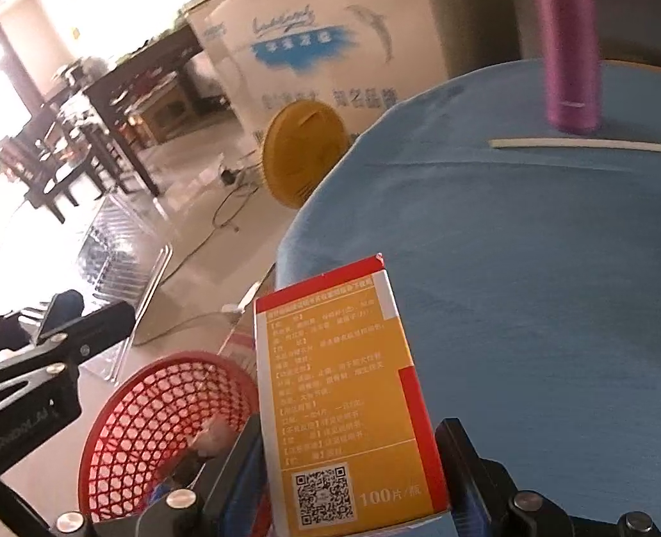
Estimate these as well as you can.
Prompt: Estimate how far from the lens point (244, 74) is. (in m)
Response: 1.41 m

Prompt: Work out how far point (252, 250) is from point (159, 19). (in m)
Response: 2.25 m

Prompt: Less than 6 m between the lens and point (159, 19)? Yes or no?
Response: yes

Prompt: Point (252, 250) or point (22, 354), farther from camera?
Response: point (252, 250)

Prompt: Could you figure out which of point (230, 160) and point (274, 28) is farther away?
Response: point (230, 160)

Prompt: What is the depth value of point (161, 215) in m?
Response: 1.92 m

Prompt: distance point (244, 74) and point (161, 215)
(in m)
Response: 0.89 m

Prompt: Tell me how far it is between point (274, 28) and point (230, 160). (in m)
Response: 1.00 m

